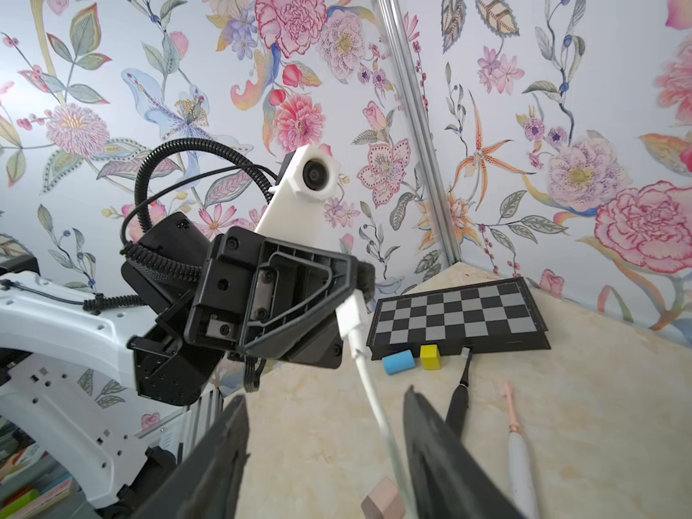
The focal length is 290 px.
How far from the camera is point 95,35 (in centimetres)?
49.7

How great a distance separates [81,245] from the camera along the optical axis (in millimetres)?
565

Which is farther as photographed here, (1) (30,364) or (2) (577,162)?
(2) (577,162)

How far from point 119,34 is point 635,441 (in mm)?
981

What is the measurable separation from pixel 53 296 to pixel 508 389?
1.932 ft

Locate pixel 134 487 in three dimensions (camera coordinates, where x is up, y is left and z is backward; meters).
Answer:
(-0.277, 0.277, -0.371)

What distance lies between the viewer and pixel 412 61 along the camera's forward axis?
704mm

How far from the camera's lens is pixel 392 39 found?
0.69 m

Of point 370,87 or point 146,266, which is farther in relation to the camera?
point 370,87

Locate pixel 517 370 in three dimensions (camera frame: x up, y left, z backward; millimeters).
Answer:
(-165, -274, -493)

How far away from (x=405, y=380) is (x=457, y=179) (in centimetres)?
47.3

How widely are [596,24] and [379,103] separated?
0.43 m

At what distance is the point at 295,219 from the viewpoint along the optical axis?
0.21 metres

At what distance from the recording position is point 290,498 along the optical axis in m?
0.44

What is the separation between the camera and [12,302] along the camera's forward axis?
25.6 cm

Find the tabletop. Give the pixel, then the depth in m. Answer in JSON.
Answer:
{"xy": [619, 403], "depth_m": 0.404}

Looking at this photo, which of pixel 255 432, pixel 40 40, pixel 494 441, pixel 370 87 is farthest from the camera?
pixel 370 87

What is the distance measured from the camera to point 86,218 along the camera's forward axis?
55.8cm

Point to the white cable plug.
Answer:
(352, 314)
